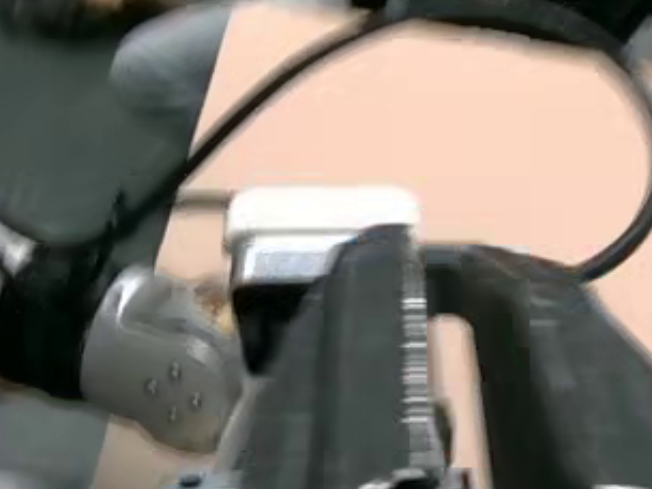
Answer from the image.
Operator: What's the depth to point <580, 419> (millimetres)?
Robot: Point <580, 419> appears at a camera distance of 65 mm.
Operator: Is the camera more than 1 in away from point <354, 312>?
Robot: yep
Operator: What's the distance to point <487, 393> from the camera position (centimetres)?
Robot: The z-distance from the camera to point <487, 393> is 8.1 cm.
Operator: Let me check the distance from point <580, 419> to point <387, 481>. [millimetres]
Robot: Point <580, 419> and point <387, 481> sit about 16 mm from each other.
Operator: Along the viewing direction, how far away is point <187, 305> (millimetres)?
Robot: Point <187, 305> appears at a camera distance of 309 mm.
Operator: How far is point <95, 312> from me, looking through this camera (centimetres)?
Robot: The depth of point <95, 312> is 30.8 cm.
